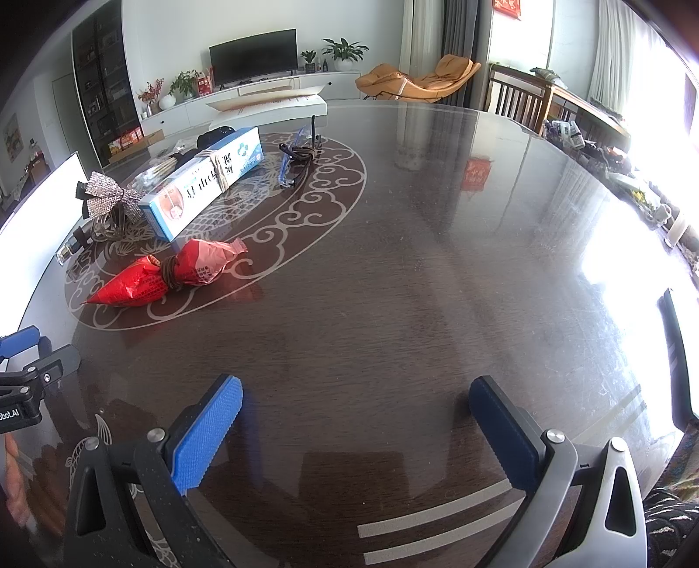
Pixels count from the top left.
**How far away does the spot at x=313, y=79 sit from the point where this was shot?**
218.8 centimetres

**quick check: the spot at x=359, y=469 or the spot at x=326, y=283 closer to cam?**
the spot at x=359, y=469

**Let me know the depth of the spot at x=390, y=239.**
19.3 centimetres

**Tell me the distance from the camera to the spot at x=340, y=259.**
18.0 centimetres

**how far away is the spot at x=168, y=125 from the camera in this shot**
213.4 centimetres

**Give me the depth of the spot at x=407, y=224.**
20.4 centimetres

**How long would a straight line from the spot at x=390, y=239 to the spot at x=168, y=125 be?**
361.0 centimetres

**What is the true 3D distance from the spot at x=313, y=79 to the spot at x=340, y=259?**
315.8 centimetres

